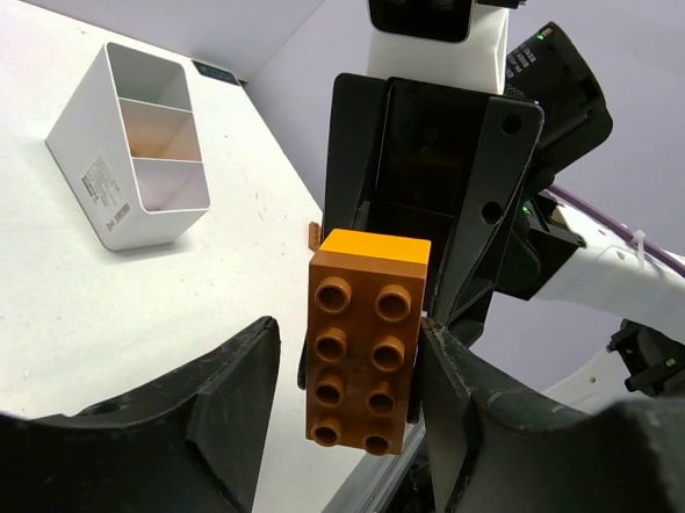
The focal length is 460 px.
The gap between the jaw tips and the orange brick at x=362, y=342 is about 2.1cm.
